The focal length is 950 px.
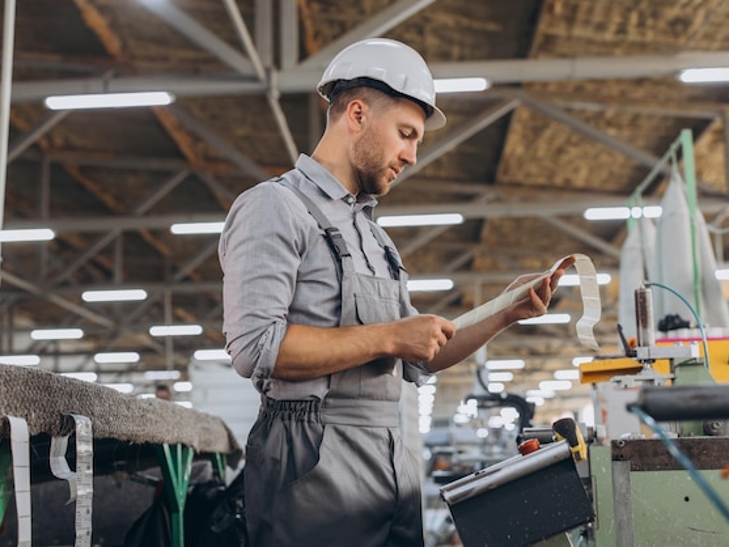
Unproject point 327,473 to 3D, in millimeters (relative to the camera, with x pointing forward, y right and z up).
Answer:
(1830, -71, -386)

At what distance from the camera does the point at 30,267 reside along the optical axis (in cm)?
1558

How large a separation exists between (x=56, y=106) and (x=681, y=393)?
23.8 feet

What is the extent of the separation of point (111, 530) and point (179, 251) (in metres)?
10.9

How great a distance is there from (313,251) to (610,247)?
396 inches

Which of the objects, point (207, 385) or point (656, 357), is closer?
point (656, 357)

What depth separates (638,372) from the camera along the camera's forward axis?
9.39ft

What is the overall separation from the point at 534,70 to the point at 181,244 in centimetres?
842

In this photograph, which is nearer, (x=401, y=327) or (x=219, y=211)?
(x=401, y=327)

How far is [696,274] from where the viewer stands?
4.83 metres

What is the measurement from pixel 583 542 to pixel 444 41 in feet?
21.0

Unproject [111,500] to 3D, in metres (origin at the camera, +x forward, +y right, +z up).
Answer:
(4.21, -1.13, -1.01)

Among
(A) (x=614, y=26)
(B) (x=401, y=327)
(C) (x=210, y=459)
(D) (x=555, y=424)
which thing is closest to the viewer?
(B) (x=401, y=327)

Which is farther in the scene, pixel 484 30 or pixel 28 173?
pixel 28 173

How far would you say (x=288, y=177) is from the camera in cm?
209

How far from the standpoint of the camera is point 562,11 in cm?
796

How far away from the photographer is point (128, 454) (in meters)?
3.58

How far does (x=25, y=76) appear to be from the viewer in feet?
31.6

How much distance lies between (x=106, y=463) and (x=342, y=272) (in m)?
1.97

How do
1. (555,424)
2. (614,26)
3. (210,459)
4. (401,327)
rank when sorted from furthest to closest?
(614,26), (210,459), (555,424), (401,327)

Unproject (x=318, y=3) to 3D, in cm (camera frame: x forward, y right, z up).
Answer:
(811, -39, 232)

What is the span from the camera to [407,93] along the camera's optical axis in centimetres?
205

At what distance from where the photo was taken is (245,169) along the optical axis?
31.3ft
